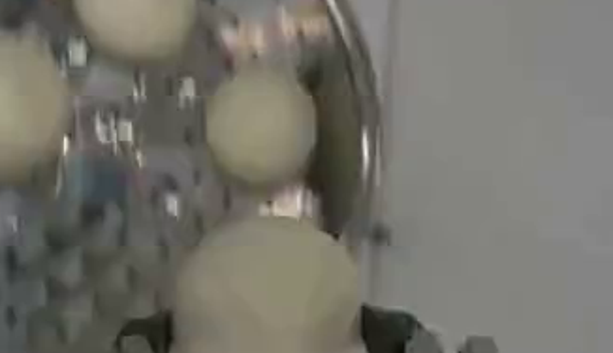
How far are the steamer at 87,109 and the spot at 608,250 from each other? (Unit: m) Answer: Around 0.353 m, point to point.
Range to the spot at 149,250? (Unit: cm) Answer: I'd estimate 35.9 cm.
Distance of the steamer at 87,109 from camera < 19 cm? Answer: No
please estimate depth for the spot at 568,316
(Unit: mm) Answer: About 448 mm.
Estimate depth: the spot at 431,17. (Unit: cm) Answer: It's about 65.1 cm away.
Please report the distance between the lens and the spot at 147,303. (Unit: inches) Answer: About 13.9 in.
